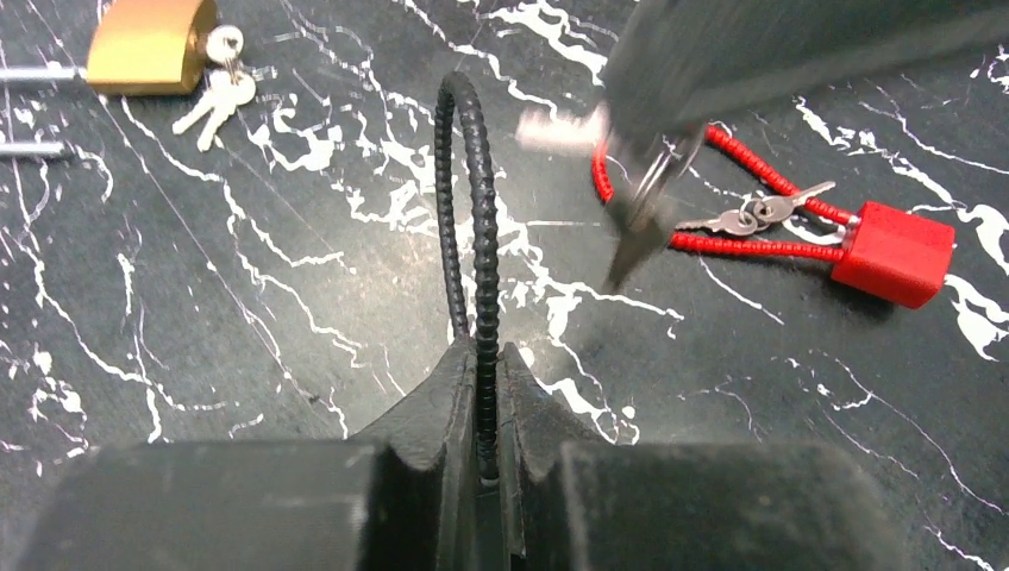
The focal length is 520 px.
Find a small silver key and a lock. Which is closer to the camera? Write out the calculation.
Small silver key: pixel (776, 207), depth ≈ 21.1 cm
Lock: pixel (145, 56), depth ≈ 23.3 cm
Compare the depths: 21.1 < 23.3
Answer: small silver key
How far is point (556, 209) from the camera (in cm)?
21.8
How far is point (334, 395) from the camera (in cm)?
19.0
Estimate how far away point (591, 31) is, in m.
0.26
